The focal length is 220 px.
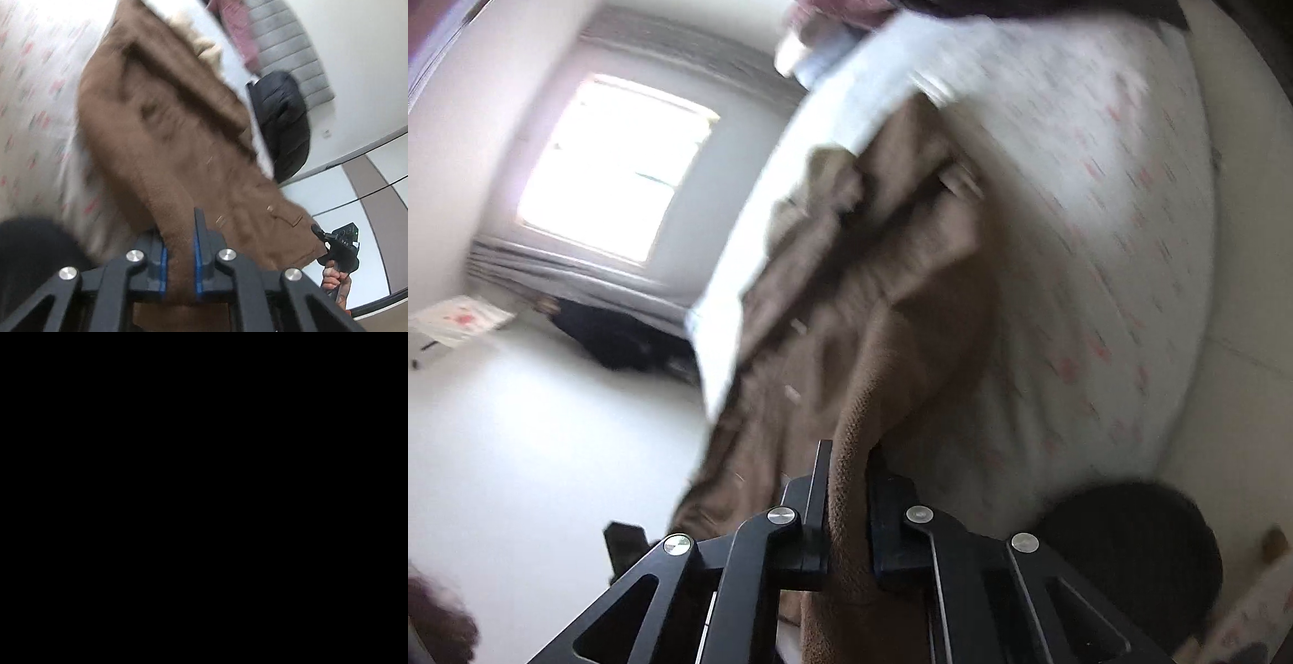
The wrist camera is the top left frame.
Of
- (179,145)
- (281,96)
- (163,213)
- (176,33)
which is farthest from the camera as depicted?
(281,96)

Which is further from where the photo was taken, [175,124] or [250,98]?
[250,98]

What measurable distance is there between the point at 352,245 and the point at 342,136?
178.2 cm

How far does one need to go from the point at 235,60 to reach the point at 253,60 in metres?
0.327

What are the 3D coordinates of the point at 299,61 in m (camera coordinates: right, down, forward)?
(0.869, -0.905, 1.630)

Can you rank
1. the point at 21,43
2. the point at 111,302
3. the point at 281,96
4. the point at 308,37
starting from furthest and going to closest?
the point at 308,37, the point at 281,96, the point at 21,43, the point at 111,302

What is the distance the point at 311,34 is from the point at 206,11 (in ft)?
3.291

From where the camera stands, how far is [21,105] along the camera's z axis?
144mm

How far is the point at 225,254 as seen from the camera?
0.081 m

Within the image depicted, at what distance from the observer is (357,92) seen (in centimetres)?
156.7

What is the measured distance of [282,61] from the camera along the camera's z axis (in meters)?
1.672

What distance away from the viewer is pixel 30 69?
0.150 metres

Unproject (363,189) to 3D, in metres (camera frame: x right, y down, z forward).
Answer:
(1.296, 0.189, 1.395)

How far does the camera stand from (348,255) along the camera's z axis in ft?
1.291

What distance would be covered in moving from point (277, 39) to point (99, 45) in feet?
6.071

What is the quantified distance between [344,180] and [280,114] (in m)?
1.267

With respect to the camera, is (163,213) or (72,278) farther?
(163,213)

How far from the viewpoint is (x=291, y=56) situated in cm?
163.3

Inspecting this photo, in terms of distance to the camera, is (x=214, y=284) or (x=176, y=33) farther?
(x=176, y=33)

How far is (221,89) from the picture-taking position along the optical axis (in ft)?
1.673

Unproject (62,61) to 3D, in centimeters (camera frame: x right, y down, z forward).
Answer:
(-15.3, -11.5, 18.1)

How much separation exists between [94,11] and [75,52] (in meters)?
0.133

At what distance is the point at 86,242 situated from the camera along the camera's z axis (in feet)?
0.544
